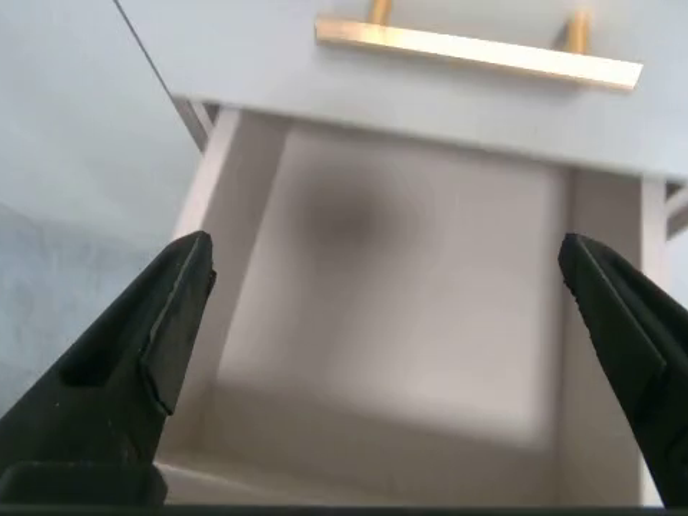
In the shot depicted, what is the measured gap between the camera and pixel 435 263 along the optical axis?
1.536 feet

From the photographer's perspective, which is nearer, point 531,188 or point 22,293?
point 531,188

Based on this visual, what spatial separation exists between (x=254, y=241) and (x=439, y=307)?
19.5cm

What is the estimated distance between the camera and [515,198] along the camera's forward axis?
48.8 cm

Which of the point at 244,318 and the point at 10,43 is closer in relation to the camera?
the point at 10,43

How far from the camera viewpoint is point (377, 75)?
278mm

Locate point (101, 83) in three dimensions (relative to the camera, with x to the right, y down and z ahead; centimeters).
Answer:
(-17.8, -12.8, 34.5)

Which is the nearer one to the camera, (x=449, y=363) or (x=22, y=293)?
(x=449, y=363)

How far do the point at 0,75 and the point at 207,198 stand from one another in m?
0.185

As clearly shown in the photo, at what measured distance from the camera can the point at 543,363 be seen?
1.403 ft

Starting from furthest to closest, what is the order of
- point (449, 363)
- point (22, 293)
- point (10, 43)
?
point (22, 293)
point (449, 363)
point (10, 43)

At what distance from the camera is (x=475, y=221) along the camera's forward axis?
1.578 ft

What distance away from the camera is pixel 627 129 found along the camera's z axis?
0.276m

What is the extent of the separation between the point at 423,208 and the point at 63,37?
0.334 meters

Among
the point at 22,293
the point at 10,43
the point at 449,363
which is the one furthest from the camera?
the point at 22,293

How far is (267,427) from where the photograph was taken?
16.73 inches

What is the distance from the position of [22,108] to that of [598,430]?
0.524m

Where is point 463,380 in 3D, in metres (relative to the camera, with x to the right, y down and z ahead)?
(0.110, 0.112, 0.428)

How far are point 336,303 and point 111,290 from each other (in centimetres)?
57.2

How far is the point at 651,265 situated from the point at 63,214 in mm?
694

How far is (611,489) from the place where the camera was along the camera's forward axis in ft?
0.976

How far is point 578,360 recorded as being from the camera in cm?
38.5

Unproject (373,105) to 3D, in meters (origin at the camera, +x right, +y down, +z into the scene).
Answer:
(0.019, -0.100, 0.306)
